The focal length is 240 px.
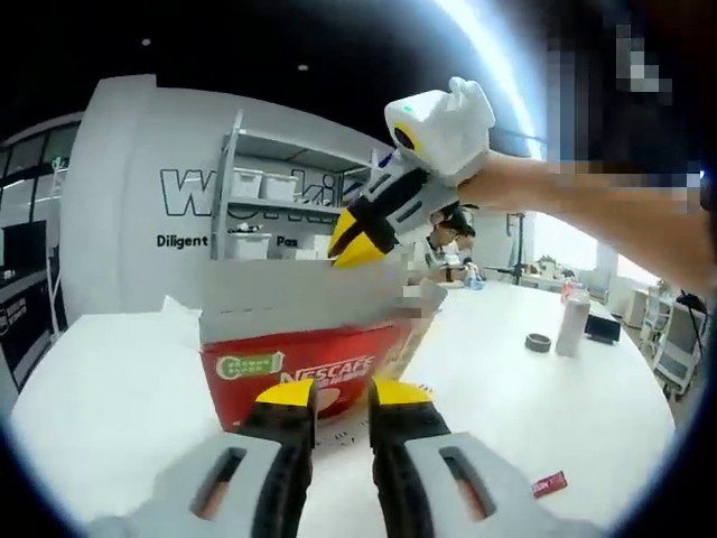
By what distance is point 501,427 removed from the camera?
0.22 metres

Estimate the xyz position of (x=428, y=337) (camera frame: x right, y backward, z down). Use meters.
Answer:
(0.197, -0.564, 0.167)

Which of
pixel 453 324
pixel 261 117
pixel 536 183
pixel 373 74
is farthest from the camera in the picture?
pixel 261 117

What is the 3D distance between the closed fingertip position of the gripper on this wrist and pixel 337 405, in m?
0.17

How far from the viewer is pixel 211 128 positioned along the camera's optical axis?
1767 millimetres

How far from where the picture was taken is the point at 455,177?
6.35 inches

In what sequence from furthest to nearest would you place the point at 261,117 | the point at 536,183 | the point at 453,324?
the point at 261,117 → the point at 453,324 → the point at 536,183

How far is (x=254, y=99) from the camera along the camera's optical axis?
6.489ft

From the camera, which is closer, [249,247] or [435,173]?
[435,173]

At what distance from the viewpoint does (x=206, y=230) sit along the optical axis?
1.98m

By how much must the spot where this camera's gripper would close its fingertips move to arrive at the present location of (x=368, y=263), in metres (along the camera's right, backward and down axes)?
(0.020, -0.114, -0.059)

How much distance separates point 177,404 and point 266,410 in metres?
0.29

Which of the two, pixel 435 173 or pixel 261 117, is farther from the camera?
pixel 261 117

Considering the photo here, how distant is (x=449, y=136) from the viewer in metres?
0.14

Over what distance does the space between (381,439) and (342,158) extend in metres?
2.44

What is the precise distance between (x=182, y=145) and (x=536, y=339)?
9.232 ft

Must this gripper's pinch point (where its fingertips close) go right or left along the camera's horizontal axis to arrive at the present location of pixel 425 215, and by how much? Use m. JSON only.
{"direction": "right", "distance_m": 0.065}

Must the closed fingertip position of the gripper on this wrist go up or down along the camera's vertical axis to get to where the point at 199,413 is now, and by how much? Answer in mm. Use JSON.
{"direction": "down", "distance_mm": 136}

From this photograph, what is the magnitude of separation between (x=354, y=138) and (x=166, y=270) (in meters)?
2.87

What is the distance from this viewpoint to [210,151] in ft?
6.01

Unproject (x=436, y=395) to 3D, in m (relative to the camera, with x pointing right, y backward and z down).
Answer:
(0.136, -0.322, 0.195)

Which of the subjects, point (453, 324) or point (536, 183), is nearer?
point (536, 183)

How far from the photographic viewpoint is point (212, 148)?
1838 millimetres

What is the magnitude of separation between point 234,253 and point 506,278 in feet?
9.95

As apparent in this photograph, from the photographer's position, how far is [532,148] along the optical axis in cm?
230.6

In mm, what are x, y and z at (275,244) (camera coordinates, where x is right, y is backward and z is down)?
(-821, -2461, -294)

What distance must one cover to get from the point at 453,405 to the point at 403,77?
2606 mm
